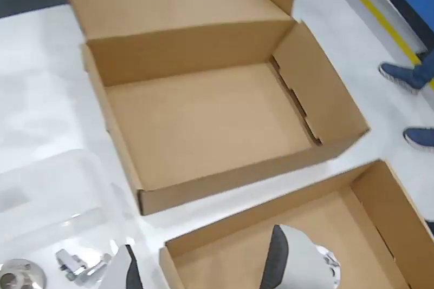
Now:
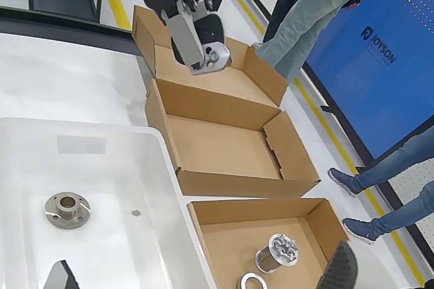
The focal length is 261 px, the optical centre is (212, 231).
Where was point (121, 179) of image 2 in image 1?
[76, 216]
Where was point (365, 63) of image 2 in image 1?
out of view
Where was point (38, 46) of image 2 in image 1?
out of view
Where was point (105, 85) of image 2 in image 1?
[30, 72]
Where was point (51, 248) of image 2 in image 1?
out of view
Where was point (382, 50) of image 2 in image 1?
out of view
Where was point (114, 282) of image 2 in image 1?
out of view
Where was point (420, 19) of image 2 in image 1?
out of view
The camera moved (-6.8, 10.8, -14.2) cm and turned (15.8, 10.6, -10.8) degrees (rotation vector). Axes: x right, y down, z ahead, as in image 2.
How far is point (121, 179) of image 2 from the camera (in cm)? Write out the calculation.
Same point in image 1: (76, 216)
Lens distortion: small
Without the rotation = (76, 216) rotated by (-15.8, -10.6, 10.8) degrees = (5, 257)
Disparity in x = 5 − 121 = -116 px
Pixels from centre = 5 − 212 = -207 px
Depth = (focal length × move right − pixels from centre × move ahead) ÷ disparity = (261 × (-6.8) − (-207) × (-14.2)) ÷ (-116) = (-1774.8 − 2939.4) ÷ (-116) = -4714.2 ÷ (-116) = 40.6 cm
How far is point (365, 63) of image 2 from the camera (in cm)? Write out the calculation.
Same point in image 1: out of view, so can't triangulate
Depth ≈ 180.5 cm
